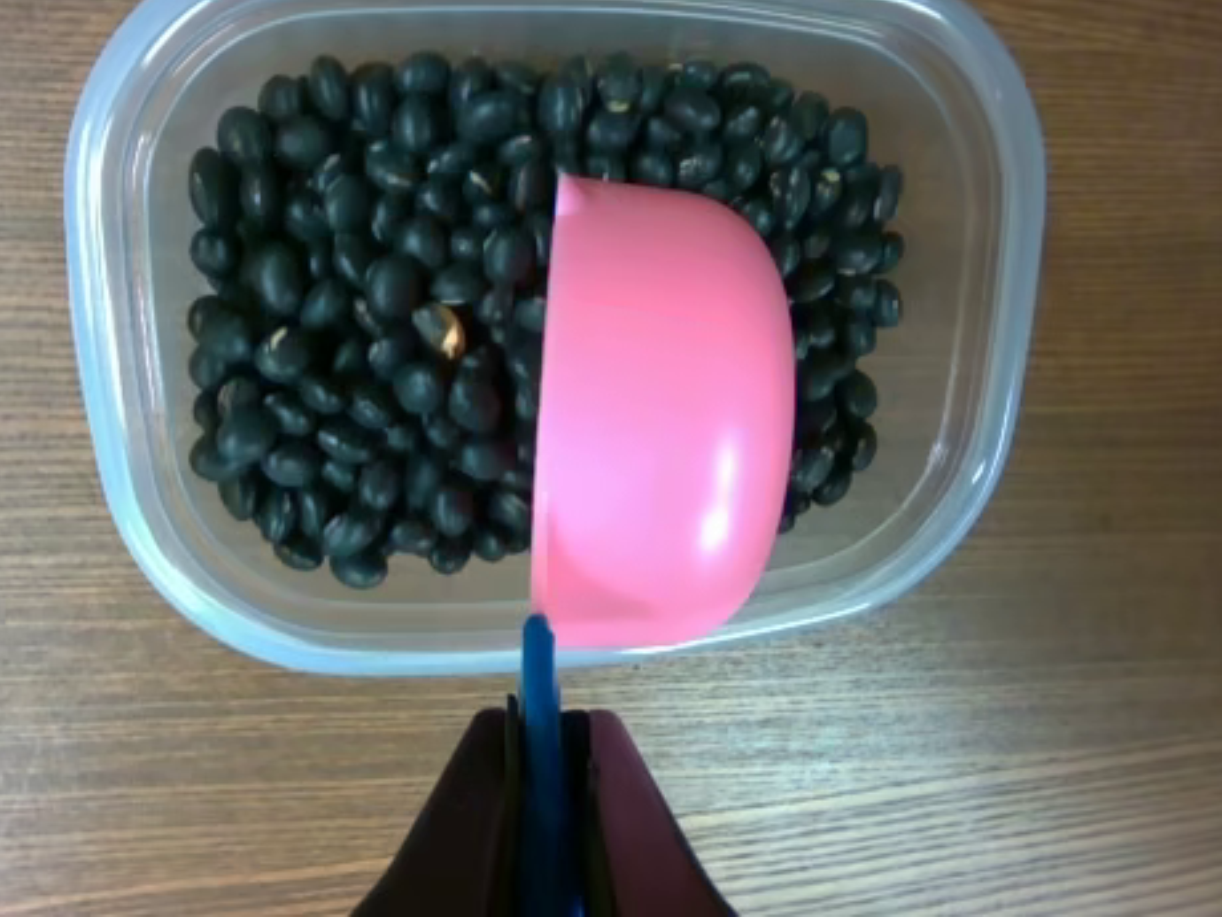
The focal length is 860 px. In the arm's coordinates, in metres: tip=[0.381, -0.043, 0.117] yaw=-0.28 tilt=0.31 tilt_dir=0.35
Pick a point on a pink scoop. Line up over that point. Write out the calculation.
Pink scoop: at (668, 381)
Going straight down, the gripper lands at: (458, 542)
Gap right in the picture ≈ 0.022 m
Gap up in the picture ≈ 0.036 m
Picture right, in the arm's axes = (cos(yaw), sin(yaw)) = (cos(-0.28), sin(-0.28)) = (0.961, -0.276)
Picture up, in the arm's axes = (-sin(yaw), cos(yaw)) = (0.276, 0.961)
Move = gap right * picture right + gap up * picture up = 0.022 * (0.961, -0.276) + 0.036 * (0.276, 0.961) = (0.031, 0.029) m
New position = tip + move = (0.381, -0.043) + (0.031, 0.029) = (0.412, -0.014) m
Length of the move = sqrt(0.031^2 + 0.029^2) = 0.042 m
Lined up before moving (within 0.02 m)? 0.042 >= 0.02, so no
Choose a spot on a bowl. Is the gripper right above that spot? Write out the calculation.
Bowl: at (856, 27)
Going straight down, the gripper lands at: (458, 542)
Gap right in the picture ≈ 0.066 m
Gap up in the picture ≈ 0.089 m
Picture right, in the arm's axes = (cos(yaw), sin(yaw)) = (cos(-0.28), sin(-0.28)) = (0.961, -0.276)
Picture up, in the arm's axes = (-sin(yaw), cos(yaw)) = (0.276, 0.961)
Move = gap right * picture right + gap up * picture up = 0.066 * (0.961, -0.276) + 0.089 * (0.276, 0.961) = (0.088, 0.067) m
New position = tip + move = (0.381, -0.043) + (0.088, 0.067) = (0.469, 0.024) m
Length of the move = sqrt(0.088^2 + 0.067^2) = 0.111 m
Lined up (within 0.02 m)? 0.111 >= 0.02, so no
